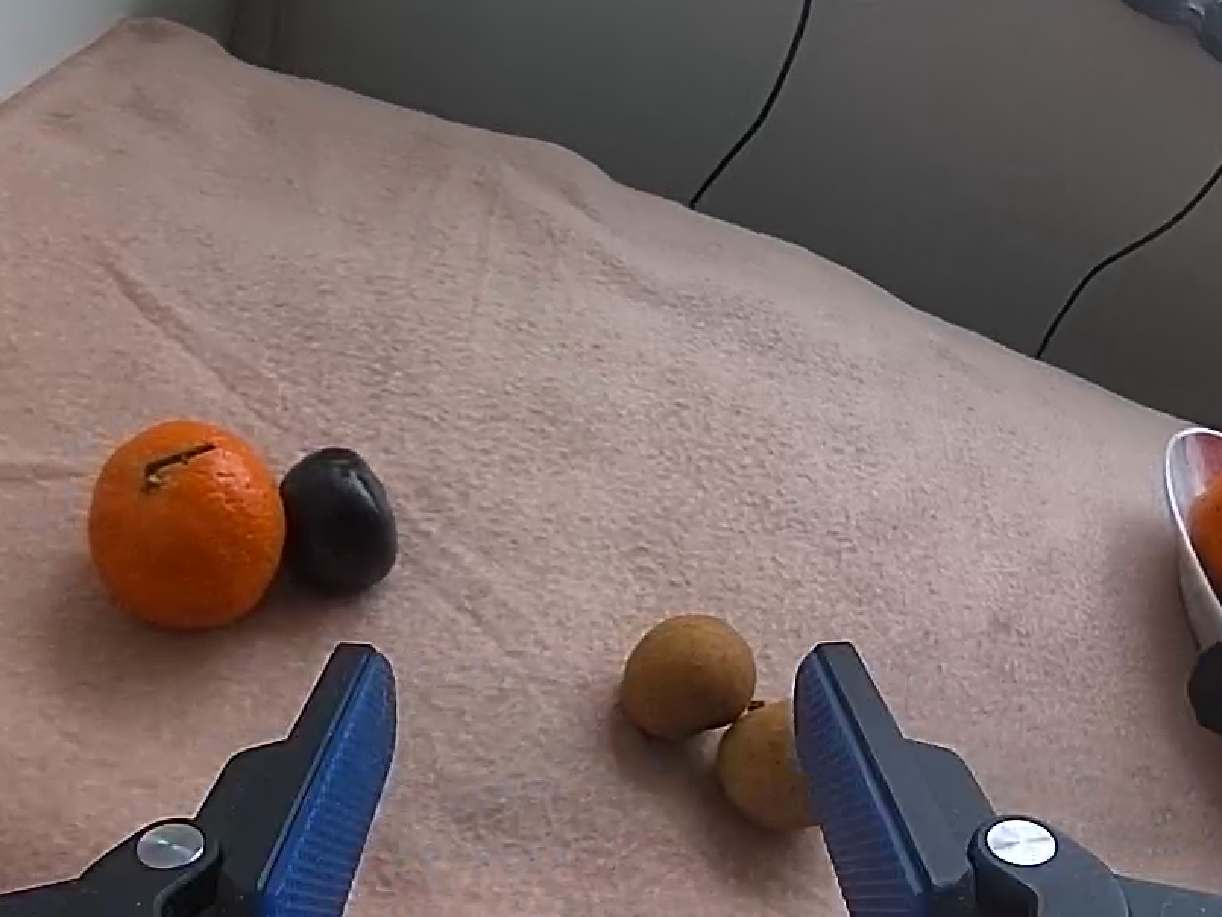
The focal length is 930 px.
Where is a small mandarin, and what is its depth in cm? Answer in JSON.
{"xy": [185, 524], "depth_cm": 14.2}
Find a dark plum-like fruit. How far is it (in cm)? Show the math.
Location: (337, 519)
Opposite edges: (335, 446), (344, 597)
Size in pixels = √((344 − 335)² + (597 − 446)²) = 151 px
Real size ≈ 2.8 cm
Depth = focal length × real size / size in pixels = 930 × 2.8 / 151 = 17.2 cm
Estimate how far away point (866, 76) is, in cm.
43.2
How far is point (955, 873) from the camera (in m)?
0.07
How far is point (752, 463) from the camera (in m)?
0.25
